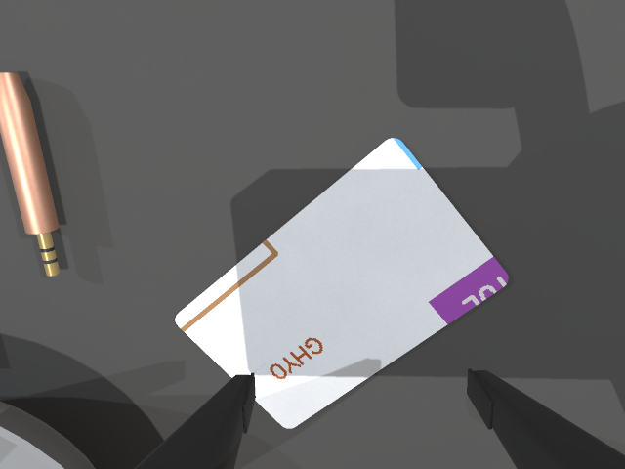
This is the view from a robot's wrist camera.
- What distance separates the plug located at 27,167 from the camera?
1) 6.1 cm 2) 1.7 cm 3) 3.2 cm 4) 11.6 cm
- 4) 11.6 cm
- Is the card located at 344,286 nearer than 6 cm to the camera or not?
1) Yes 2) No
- 2) No
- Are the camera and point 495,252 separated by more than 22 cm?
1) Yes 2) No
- 2) No
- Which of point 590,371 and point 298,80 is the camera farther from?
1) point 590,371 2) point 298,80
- 1) point 590,371
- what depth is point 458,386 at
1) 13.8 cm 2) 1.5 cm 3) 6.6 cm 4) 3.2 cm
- 1) 13.8 cm
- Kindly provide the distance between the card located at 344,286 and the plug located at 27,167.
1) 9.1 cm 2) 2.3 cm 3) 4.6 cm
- 1) 9.1 cm
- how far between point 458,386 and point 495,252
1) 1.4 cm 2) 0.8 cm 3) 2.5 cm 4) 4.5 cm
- 4) 4.5 cm
